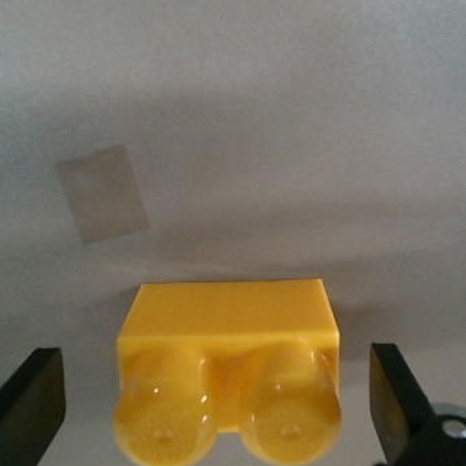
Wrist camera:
> open gripper how much for the yellow block? A rough figure will do.
Something like 60 mm.
> How far away from the viewer does the yellow block sit? A rough figure will do.
Somewhere near 145 mm.
